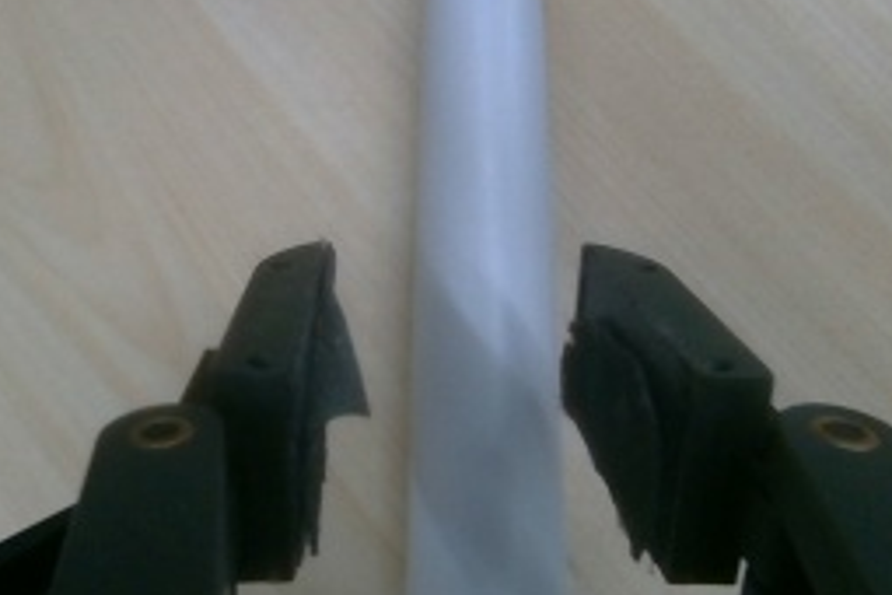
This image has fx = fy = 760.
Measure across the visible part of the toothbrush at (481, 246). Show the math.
Actual span ~ 2.5 cm
Edges: (418, 246), (550, 246)
Apparent span = 550 - 418 = 132 px
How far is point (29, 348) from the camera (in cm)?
14.6
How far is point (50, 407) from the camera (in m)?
0.14
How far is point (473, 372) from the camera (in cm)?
13.3
